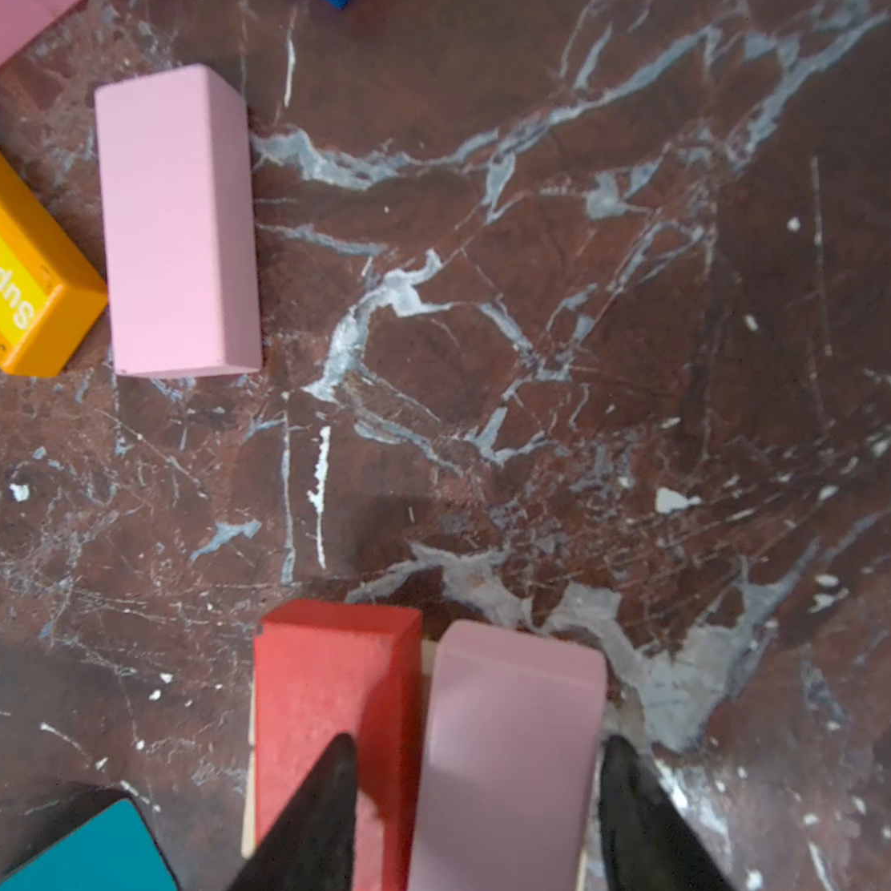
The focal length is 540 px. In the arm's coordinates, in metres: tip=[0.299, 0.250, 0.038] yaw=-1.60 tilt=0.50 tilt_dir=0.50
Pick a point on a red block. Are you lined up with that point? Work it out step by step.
Red block: at (334, 681)
Spot straight below the gripper: (470, 754)
Gap right in the picture ≈ -0.025 m
Gap up in the picture ≈ 0.011 m
Picture right, in the arm's axes = (cos(yaw), sin(yaw)) = (cos(-1.60), sin(-1.60)) = (-0.029, -1.000)
Picture up, in the arm's axes = (-sin(yaw), cos(yaw)) = (1.000, -0.029)
Move = gap right * picture right + gap up * picture up = -0.025 * (-0.029, -1.000) + 0.011 * (1.000, -0.029) = (0.012, 0.025) m
Goal = tip + move = (0.299, 0.250) + (0.012, 0.025) = (0.311, 0.275) m
Length of the move = sqrt(0.012^2 + 0.025^2) = 0.028 m
Lined up (within 0.02 m)? 0.028 >= 0.02, so no
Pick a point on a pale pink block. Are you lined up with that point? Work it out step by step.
Pale pink block: at (514, 715)
Spot straight below the gripper: (470, 754)
Gap right in the picture ≈ 0.008 m
Gap up in the picture ≈ 0.007 m
Picture right, in the arm's axes = (cos(yaw), sin(yaw)) = (cos(-1.60), sin(-1.60)) = (-0.029, -1.000)
Picture up, in the arm's axes = (-sin(yaw), cos(yaw)) = (1.000, -0.029)
Move = gap right * picture right + gap up * picture up = 0.008 * (-0.029, -1.000) + 0.007 * (1.000, -0.029) = (0.007, -0.008) m
Goal = tip + move = (0.299, 0.250) + (0.007, -0.008) = (0.306, 0.242) m
Length of the move = sqrt(0.007^2 + (-0.008)^2) = 0.011 m
Lined up (within 0.02 m)? 0.011 < 0.02, so yes
